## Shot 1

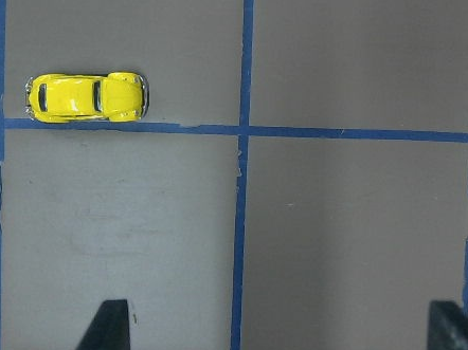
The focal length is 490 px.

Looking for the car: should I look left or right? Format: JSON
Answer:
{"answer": "left"}
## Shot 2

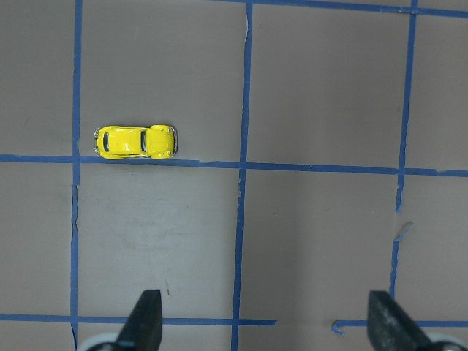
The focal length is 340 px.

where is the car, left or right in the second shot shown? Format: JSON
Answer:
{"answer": "left"}
